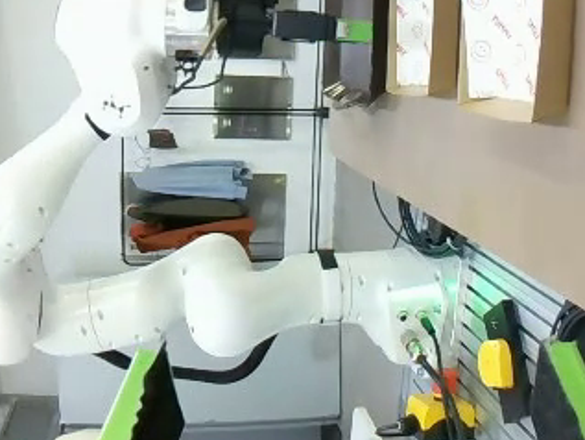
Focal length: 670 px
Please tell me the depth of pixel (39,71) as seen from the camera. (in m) 4.030m from the camera.
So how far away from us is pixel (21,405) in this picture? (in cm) I'd estimate 454.3cm.
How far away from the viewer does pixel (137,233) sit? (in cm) Roughly 415.6cm from the viewpoint.
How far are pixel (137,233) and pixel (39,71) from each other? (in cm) They're about 122.1cm apart.
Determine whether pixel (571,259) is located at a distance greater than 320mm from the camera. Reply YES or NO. YES
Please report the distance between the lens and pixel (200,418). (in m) Roughly 4.478m.
